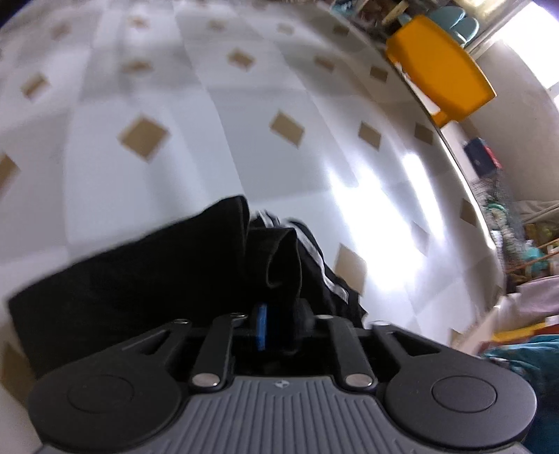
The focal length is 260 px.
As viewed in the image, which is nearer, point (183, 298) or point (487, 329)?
point (183, 298)

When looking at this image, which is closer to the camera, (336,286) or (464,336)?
(336,286)

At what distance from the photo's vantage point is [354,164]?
34.4cm

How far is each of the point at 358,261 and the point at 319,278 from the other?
0.256 ft

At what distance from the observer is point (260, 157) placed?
266 millimetres

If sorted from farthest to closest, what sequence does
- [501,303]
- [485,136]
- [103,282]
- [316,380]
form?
[485,136] → [501,303] → [103,282] → [316,380]

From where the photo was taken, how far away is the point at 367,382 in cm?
5.9

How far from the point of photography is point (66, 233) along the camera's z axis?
158 mm

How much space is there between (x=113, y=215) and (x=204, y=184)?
88 millimetres

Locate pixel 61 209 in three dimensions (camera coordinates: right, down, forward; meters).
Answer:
(-0.185, -0.028, 0.160)

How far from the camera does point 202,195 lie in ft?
0.73

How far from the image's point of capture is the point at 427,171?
424mm

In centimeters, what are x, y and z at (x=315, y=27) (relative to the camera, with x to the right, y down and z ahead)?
(9.2, -58.5, 52.5)

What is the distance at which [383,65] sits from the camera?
0.49 metres

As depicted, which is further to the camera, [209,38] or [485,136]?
[485,136]

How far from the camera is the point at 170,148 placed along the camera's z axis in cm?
22.1

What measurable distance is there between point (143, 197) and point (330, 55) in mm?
505

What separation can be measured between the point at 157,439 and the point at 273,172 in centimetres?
25.6

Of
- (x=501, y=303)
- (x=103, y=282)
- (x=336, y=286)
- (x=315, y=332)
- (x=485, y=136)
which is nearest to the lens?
(x=315, y=332)

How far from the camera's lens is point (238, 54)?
0.36 m

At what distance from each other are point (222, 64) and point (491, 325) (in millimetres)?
689

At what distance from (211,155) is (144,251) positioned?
125 millimetres

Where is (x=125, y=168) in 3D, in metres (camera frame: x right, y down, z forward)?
(-0.140, -0.066, 0.197)
